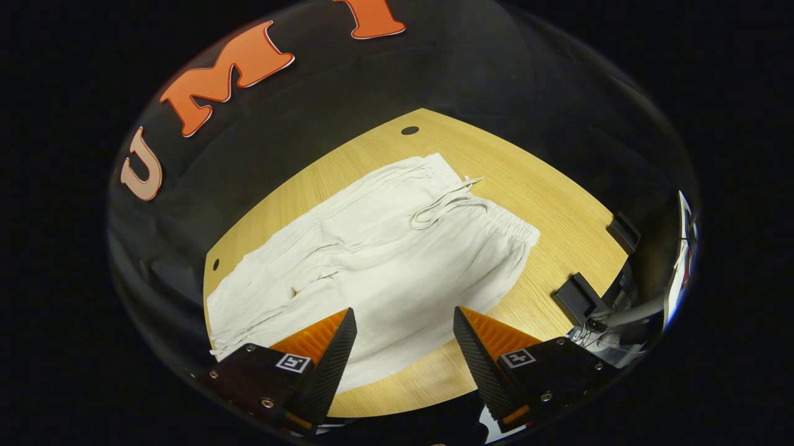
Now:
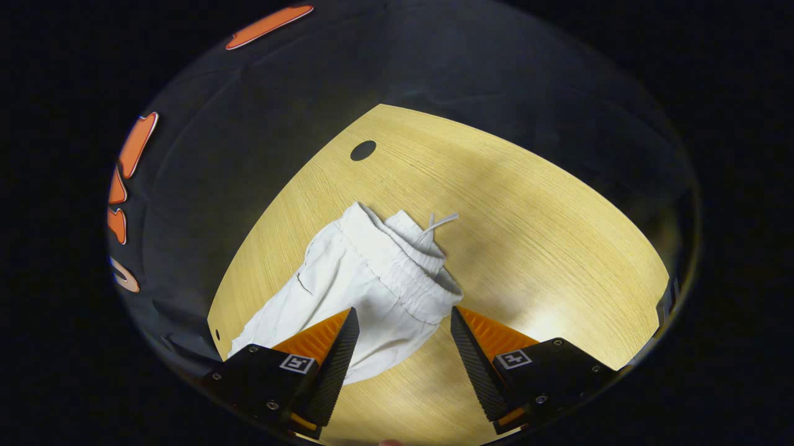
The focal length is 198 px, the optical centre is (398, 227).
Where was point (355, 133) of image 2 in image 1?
[404, 121]
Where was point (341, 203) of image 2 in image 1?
[396, 154]
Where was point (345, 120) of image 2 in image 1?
[397, 111]
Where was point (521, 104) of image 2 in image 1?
[522, 124]
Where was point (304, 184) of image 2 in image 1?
[362, 144]
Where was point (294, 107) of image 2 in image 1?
[371, 92]
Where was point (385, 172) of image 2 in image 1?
[427, 143]
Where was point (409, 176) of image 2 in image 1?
[442, 146]
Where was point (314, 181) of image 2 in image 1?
[371, 143]
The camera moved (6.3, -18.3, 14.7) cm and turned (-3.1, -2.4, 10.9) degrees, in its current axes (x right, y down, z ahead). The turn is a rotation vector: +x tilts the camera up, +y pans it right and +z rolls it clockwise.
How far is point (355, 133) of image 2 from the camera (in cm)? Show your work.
Match in image 1: (404, 121)
Lens distortion: too large to triangulate
Depth by eye: about 40.0 cm
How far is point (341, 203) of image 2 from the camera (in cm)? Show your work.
Match in image 1: (396, 154)
Lens distortion: too large to triangulate
Depth by eye: about 30.8 cm
